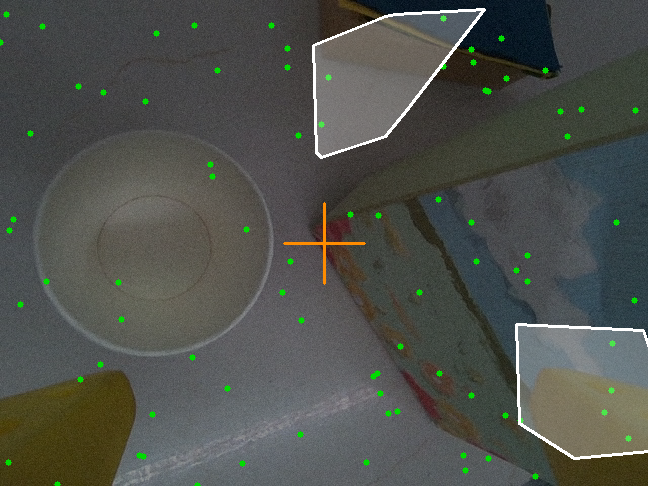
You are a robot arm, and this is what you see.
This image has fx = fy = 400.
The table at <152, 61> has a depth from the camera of 266 millimeters.
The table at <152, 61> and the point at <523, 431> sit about 327 millimeters from each other.
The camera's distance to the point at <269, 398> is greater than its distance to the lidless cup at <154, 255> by 58 millimeters.
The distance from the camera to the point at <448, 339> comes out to 236 millimeters.
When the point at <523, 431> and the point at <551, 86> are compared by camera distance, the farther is the point at <551, 86>.
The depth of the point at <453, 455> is 362 millimeters.
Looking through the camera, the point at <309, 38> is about 317 millimeters away.
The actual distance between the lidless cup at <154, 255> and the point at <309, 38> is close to 210 millimeters.
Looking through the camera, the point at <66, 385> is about 84 millimeters away.
